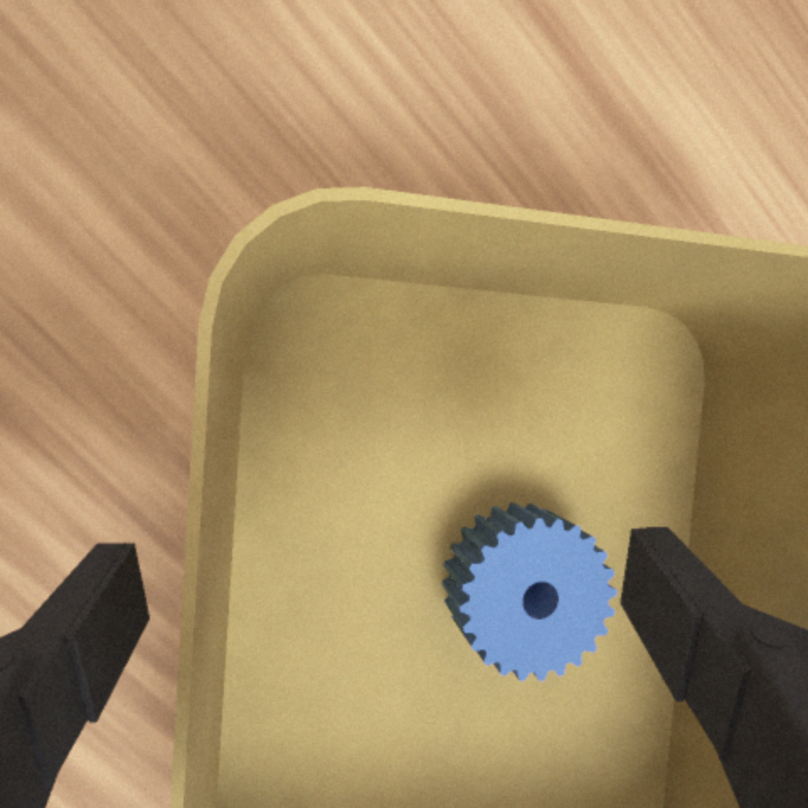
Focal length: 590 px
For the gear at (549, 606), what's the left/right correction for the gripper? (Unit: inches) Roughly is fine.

2 to the right

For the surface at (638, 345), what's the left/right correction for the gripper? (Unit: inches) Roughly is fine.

3 to the right

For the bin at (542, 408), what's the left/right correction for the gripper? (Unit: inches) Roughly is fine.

2 to the right

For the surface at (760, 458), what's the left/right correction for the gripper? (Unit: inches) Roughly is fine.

4 to the right

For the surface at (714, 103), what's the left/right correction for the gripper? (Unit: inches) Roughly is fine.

4 to the right

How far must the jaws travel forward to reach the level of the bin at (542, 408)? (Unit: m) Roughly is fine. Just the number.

0.07

